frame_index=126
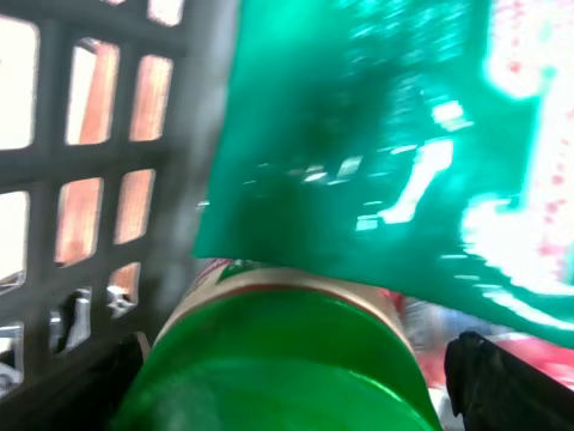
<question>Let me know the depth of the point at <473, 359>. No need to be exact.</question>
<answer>3 inches</answer>
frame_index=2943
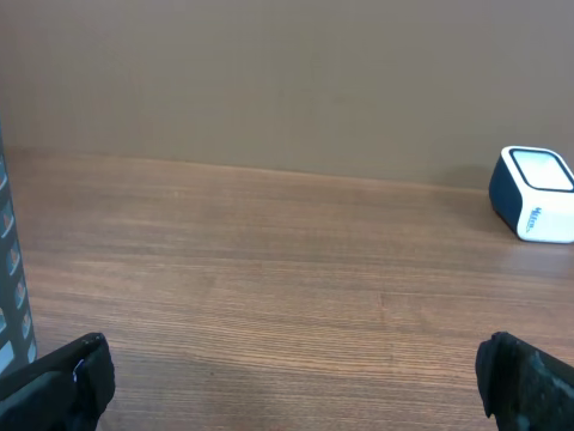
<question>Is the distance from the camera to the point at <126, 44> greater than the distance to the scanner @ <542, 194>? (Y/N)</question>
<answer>Y</answer>
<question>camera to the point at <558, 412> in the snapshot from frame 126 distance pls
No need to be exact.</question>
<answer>2 inches</answer>
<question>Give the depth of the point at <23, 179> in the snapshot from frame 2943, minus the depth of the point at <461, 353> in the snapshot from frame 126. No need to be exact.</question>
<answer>18 inches</answer>
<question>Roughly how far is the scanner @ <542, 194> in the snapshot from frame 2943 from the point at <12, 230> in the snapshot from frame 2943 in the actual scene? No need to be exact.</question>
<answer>21 inches</answer>
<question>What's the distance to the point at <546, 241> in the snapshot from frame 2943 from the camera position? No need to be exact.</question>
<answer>19 inches</answer>
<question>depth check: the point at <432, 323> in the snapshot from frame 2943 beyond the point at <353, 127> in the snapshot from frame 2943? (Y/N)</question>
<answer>N</answer>
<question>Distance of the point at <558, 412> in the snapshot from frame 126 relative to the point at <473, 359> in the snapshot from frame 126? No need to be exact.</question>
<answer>1 inch</answer>
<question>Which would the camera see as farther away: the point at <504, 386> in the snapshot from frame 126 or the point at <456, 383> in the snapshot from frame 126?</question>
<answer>the point at <456, 383> in the snapshot from frame 126</answer>
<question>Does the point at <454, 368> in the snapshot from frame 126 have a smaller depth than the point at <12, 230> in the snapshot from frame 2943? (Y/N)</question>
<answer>Y</answer>
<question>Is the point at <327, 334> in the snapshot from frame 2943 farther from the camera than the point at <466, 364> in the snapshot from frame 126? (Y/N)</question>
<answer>Y</answer>
